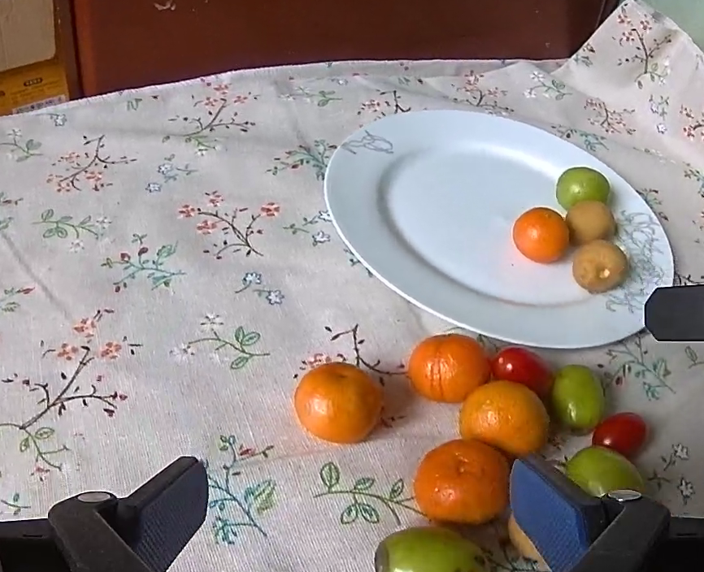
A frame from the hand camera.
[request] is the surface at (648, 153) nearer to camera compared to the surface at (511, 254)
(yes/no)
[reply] No
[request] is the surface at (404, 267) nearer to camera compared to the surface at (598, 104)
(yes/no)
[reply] Yes
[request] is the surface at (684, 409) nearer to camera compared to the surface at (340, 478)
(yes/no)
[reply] No
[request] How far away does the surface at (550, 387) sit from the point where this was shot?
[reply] 244 mm
